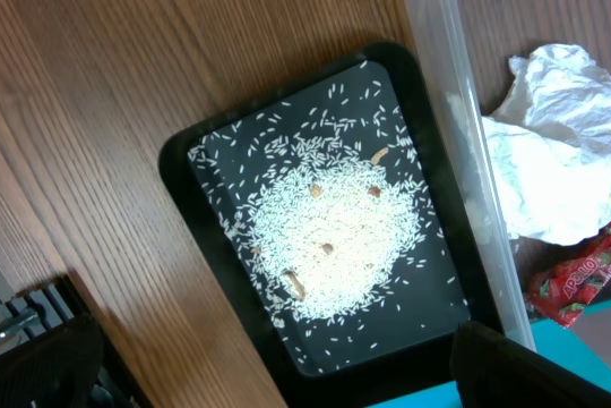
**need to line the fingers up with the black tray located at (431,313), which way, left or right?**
right

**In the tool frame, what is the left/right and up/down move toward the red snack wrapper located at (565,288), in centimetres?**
21.4 centimetres to the right and 10.2 centimetres down

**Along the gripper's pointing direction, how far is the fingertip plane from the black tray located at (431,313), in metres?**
0.181 metres

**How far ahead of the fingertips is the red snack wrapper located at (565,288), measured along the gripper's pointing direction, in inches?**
5.7 inches

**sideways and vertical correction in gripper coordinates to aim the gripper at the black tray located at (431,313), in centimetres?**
13.7 centimetres to the right and 15.9 centimetres down

